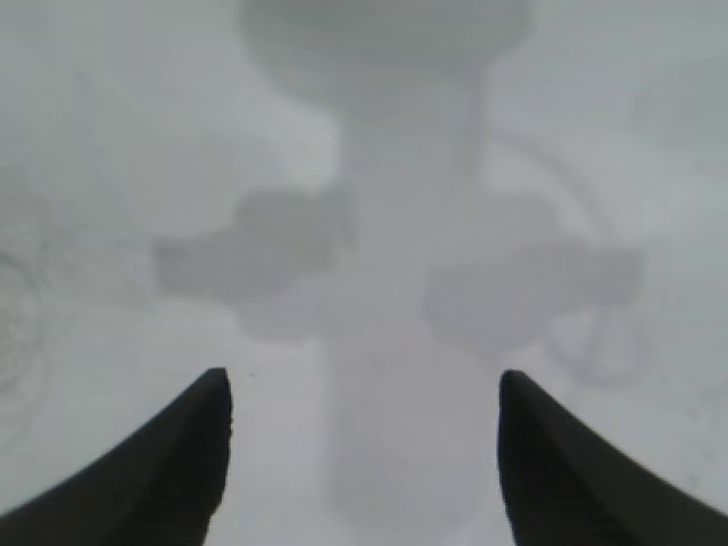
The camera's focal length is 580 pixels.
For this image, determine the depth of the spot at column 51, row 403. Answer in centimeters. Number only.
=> 24.8
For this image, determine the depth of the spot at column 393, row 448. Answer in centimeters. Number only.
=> 24.6
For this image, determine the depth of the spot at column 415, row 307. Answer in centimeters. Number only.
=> 23.0
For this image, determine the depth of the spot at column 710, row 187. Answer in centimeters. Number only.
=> 21.3
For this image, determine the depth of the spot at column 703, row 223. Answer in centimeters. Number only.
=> 21.6
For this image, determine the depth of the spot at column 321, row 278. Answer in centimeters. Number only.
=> 22.8
